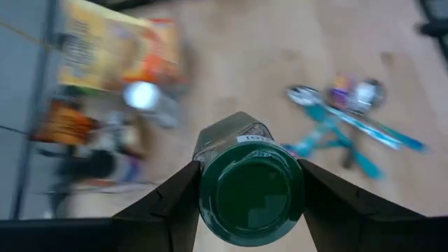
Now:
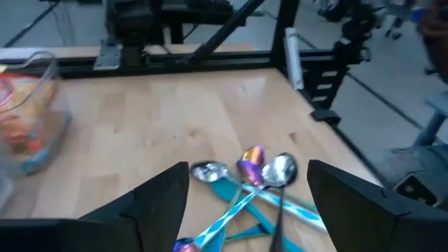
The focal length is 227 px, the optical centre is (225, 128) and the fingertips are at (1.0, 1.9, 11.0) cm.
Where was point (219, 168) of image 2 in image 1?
[311, 93]
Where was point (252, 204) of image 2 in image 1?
[337, 124]
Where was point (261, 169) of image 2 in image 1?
[349, 95]
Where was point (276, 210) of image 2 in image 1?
[356, 131]
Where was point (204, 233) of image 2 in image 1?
[299, 142]
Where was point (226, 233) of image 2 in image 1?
[314, 143]
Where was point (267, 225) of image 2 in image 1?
[346, 141]
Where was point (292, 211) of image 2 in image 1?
[369, 133]
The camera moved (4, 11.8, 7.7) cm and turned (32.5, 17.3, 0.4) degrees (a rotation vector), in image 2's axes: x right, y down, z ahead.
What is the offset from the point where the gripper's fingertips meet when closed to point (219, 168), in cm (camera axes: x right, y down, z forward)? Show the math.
In image 1: (311, 93)
Lens distortion: small
With the camera's turn undone = (311, 93) rotated by (-32.5, -17.3, -0.4) degrees = (241, 226)
Parallax in y = 226 - 168 = 58 px
Pixels from centre = 226 - 128 = 98 px
Depth = (focal length * move down - pixels from centre * move ahead) / parallax = (227 * 11.8 - 98 * 7.7) / 58 = (2678.6 - 754.6) / 58 = 1924 / 58 = 33.2 cm
Right of the camera = (x - centre x) * depth / focal length = (219 - 225) * 33.2 / 227 = -0.9 cm
Down from the camera = (y - centre y) * depth / focal length = (168 - 128) * 33.2 / 227 = 5.9 cm
Offset = (right, down, depth) - fingertips = (-0.9, 5.9, 33.2) - (1.0, 1.9, 11.0) = (-1.9, 4.0, 22.2) cm
Would closing now pinch that exact spot? no
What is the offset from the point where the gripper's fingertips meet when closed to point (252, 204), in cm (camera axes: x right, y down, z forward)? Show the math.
In image 1: (337, 124)
Lens distortion: small
With the camera's turn undone = (337, 124) rotated by (-32.5, -17.3, -0.4) degrees = (271, 260)
Parallax in y = 260 - 204 = 56 px
Pixels from centre = 260 - 128 = 132 px
Depth = (focal length * move down - pixels from centre * move ahead) / parallax = (227 * 11.8 - 132 * 7.7) / 56 = (2678.6 - 1016.4) / 56 = 1662.2 / 56 = 29.7 cm
Right of the camera = (x - centre x) * depth / focal length = (252 - 225) * 29.7 / 227 = 3.5 cm
Down from the camera = (y - centre y) * depth / focal length = (204 - 128) * 29.7 / 227 = 9.9 cm
Offset = (right, down, depth) - fingertips = (3.5, 9.9, 29.7) - (1.0, 1.9, 11.0) = (2.5, 8.0, 18.7) cm
Would closing now pinch that exact spot? no
